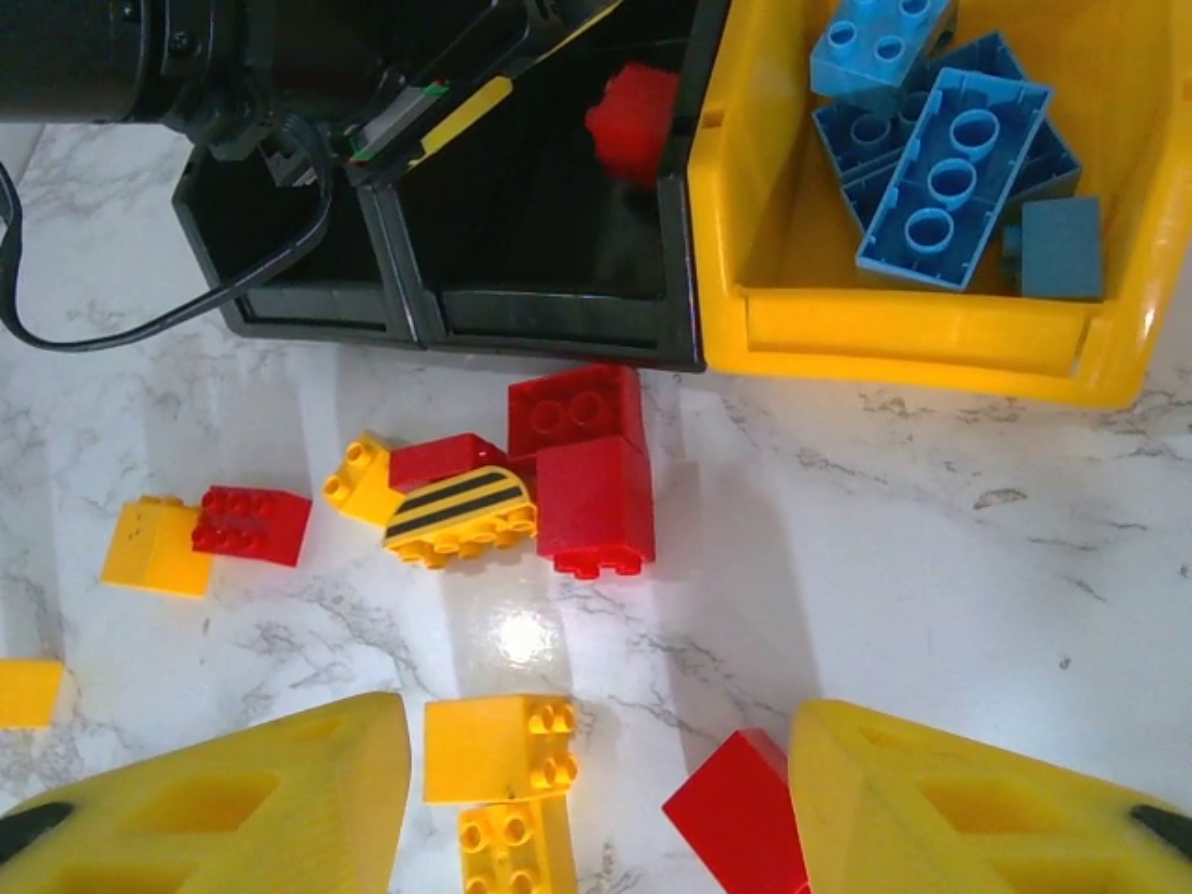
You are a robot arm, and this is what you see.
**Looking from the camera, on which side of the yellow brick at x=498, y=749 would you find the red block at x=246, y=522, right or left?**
left

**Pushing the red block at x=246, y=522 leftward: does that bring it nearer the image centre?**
no

